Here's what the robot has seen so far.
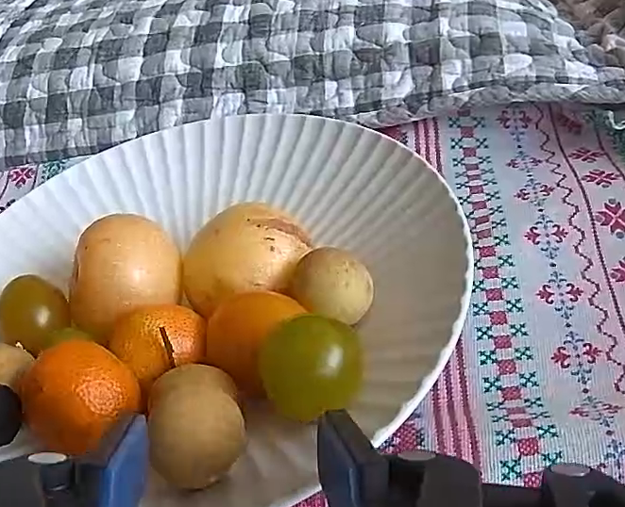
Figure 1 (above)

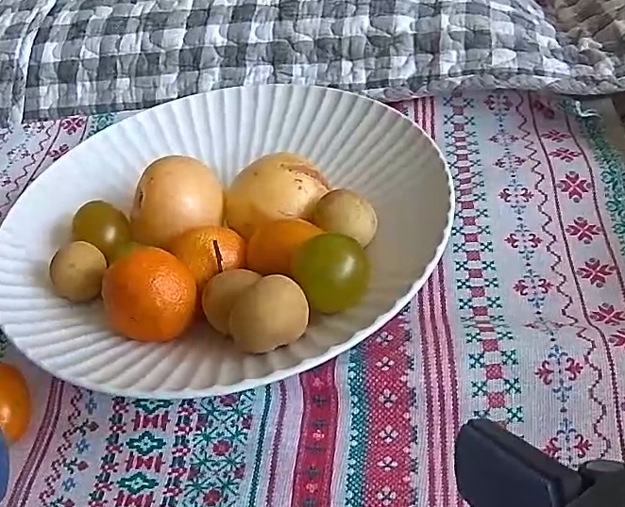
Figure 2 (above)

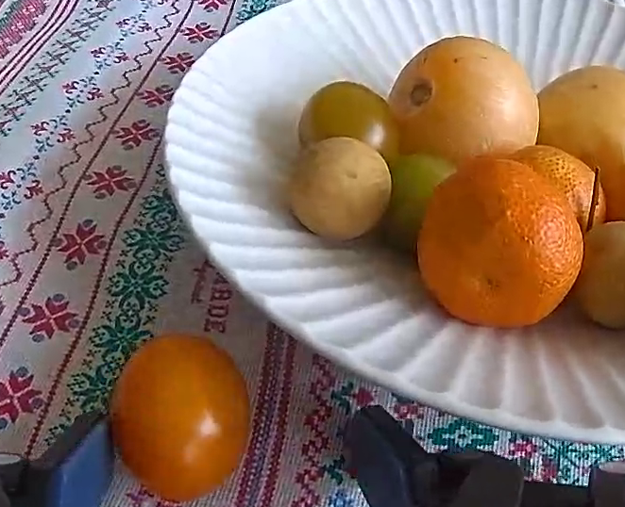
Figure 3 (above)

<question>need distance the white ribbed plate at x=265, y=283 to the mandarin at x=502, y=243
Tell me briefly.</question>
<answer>Roughly 0.051m.</answer>
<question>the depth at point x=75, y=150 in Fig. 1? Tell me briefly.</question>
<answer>Around 0.385m.</answer>
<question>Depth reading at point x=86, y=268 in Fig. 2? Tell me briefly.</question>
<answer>I'd say 0.287m.</answer>
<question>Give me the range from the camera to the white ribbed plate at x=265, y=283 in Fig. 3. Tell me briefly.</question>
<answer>The depth is 0.147m.</answer>
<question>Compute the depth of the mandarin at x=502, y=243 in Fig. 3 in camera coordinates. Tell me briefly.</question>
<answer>Depth: 0.144m.</answer>
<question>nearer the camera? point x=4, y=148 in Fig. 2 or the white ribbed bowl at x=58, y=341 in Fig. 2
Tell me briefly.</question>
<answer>I'd say the white ribbed bowl at x=58, y=341 in Fig. 2.</answer>
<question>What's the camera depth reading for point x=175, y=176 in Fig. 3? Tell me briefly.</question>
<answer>0.170m, roughly.</answer>
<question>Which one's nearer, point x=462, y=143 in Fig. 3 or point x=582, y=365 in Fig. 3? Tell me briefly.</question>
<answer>Point x=582, y=365 in Fig. 3, I think.</answer>
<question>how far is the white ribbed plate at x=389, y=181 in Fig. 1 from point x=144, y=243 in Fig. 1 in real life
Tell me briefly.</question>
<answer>It's about 0.096m.</answer>
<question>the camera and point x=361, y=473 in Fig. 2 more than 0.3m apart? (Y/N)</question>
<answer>N</answer>
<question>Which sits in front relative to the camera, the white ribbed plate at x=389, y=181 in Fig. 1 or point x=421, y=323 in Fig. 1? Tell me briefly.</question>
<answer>Point x=421, y=323 in Fig. 1 is closest.</answer>
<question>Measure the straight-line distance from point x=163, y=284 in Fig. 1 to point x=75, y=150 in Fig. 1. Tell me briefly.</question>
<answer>That's roughly 0.179m.</answer>
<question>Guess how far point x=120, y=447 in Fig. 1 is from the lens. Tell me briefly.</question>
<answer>Close to 0.108m.</answer>
